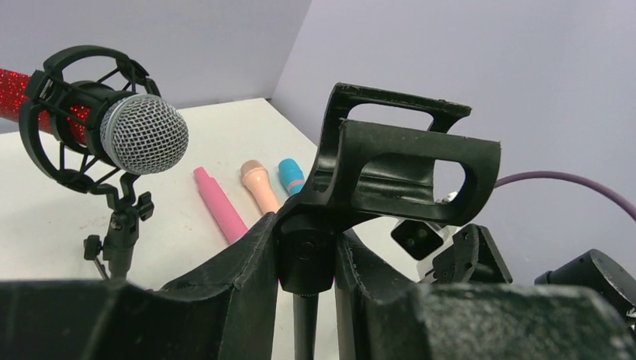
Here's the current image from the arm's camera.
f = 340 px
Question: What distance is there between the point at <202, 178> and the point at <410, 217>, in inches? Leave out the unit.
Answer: 20.3

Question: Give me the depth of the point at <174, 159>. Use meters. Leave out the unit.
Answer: 0.224

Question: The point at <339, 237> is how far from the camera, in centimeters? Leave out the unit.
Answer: 11.3

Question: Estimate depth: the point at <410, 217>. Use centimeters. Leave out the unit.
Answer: 10.3

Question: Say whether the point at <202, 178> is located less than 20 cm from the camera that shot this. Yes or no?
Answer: No.

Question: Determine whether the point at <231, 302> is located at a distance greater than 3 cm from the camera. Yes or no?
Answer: Yes.

